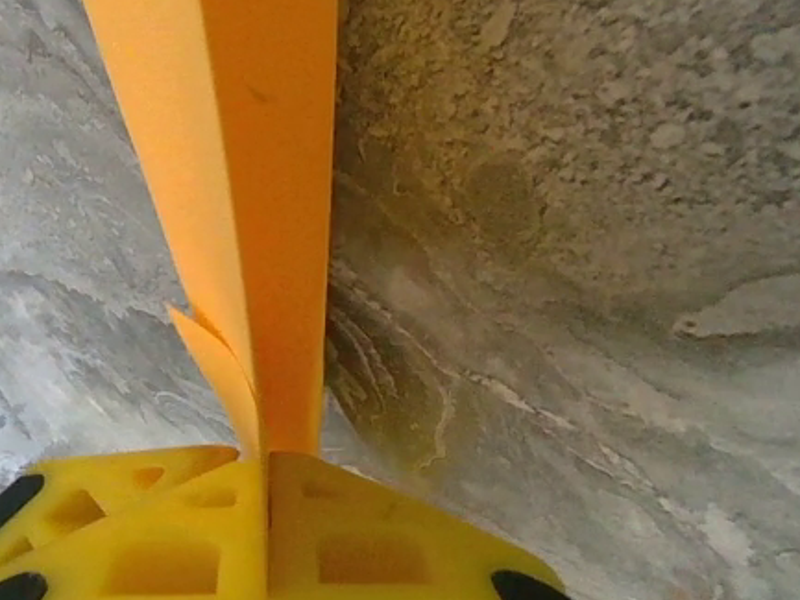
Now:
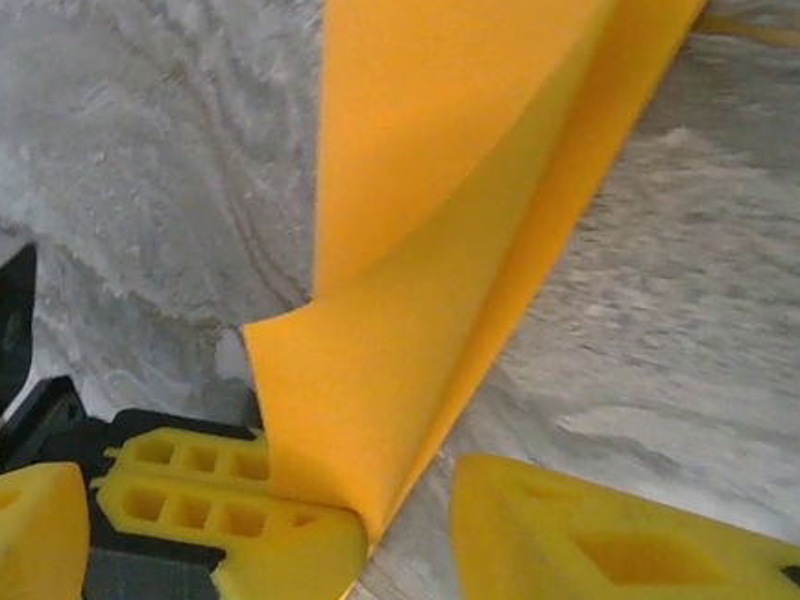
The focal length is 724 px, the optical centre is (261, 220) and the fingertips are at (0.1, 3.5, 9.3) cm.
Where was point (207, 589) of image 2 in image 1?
out of view
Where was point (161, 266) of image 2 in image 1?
[137, 272]
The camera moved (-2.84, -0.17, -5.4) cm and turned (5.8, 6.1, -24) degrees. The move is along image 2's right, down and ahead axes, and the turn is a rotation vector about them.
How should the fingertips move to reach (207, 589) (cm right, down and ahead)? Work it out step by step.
Same point in image 1: out of view, so can't triangulate
Depth by eye ≈ 15.3 cm
Right of the camera = (x - centre x) * depth / focal length = (207 - 261) * 15.3 / 724 = -1.1 cm
Down from the camera = (y - centre y) * depth / focal length = (589 - 220) * 15.3 / 724 = 7.8 cm
From the fingertips = (right, down, depth) - fingertips = (-1.1, 7.8, 15.3) - (0.1, 3.5, 9.3) = (-1.2, 4.3, 6.0) cm
Between the fingers? no
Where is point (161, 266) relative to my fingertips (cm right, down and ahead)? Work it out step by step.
Same point in image 1: (137, 272)
Lens distortion: small
With the camera's turn undone = (137, 272) rotated by (-5.8, -6.1, 24) degrees = (30, 273)
Parallax in x = 30 - 161 = -131 px
Pixels from centre = 30 - 261 = -231 px
Depth = (focal length * move right - pixels from centre * move ahead) / parallax = (724 * (-2.84) - (-231) * (-5.4)) / (-131) = (-2056.16 - 1247.4) / (-131) = -3303.56 / (-131) = 25.2 cm
Right of the camera = (x - centre x) * depth / focal length = (161 - 261) * 25.2 / 724 = -3.5 cm
Down from the camera = (y - centre y) * depth / focal length = (266 - 220) * 25.2 / 724 = 1.6 cm
From the fingertips = (right, down, depth) - fingertips = (-3.5, 1.6, 25.2) - (0.1, 3.5, 9.3) = (-3.6, -1.9, 15.9) cm
Between the fingers? no
